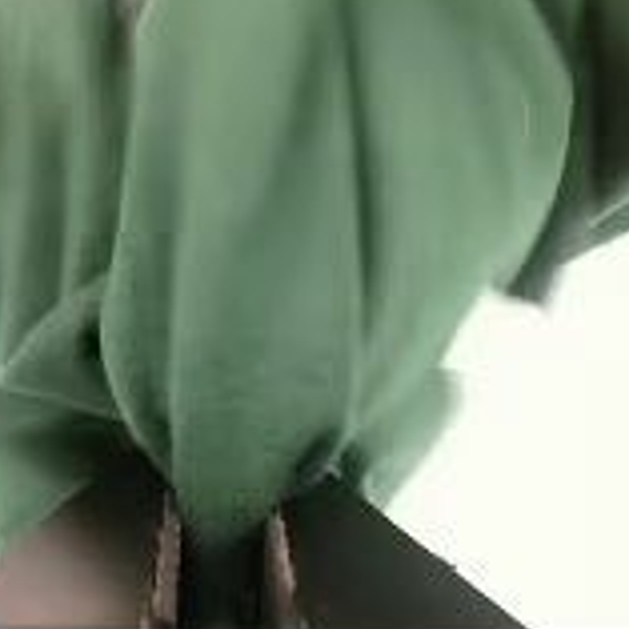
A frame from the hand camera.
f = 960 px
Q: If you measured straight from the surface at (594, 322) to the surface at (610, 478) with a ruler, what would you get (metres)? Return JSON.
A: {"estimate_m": 0.051}
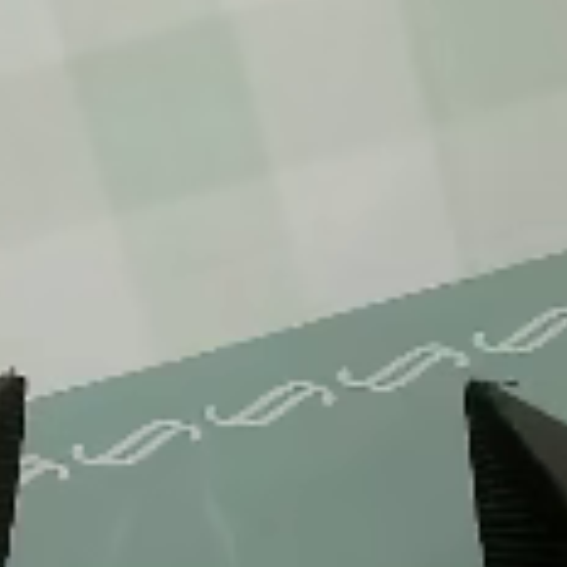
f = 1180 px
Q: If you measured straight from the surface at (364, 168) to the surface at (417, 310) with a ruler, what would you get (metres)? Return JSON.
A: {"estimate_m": 0.038}
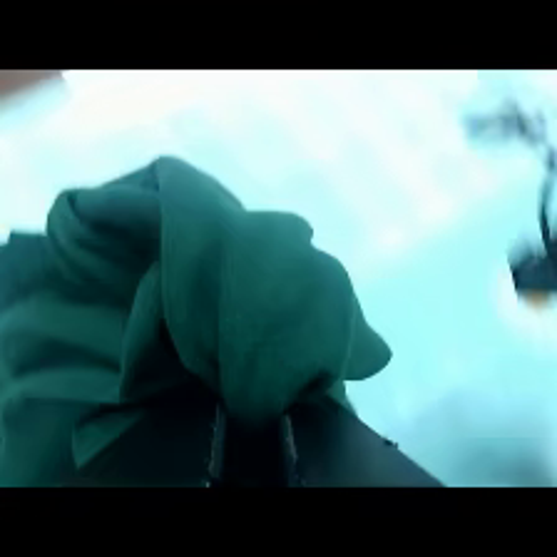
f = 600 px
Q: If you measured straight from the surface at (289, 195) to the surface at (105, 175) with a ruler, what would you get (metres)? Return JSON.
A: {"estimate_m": 0.193}
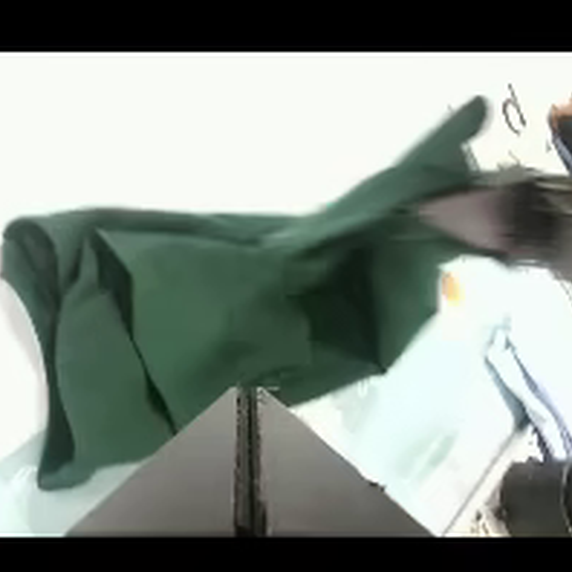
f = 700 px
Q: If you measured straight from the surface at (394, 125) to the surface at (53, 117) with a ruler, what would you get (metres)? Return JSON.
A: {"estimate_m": 0.422}
